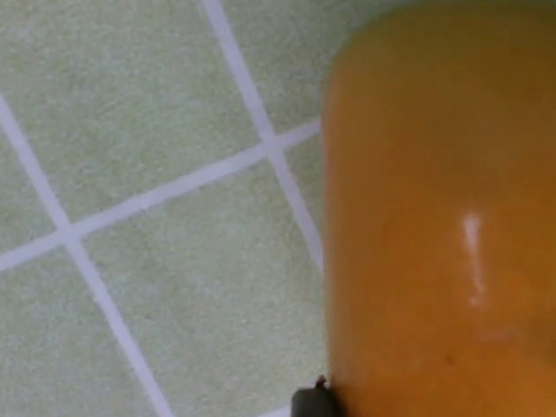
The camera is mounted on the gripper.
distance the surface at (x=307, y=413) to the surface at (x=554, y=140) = 5 cm
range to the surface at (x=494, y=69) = 11 cm
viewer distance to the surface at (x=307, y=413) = 10 cm
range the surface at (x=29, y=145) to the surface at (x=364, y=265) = 6 cm
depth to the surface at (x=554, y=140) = 10 cm
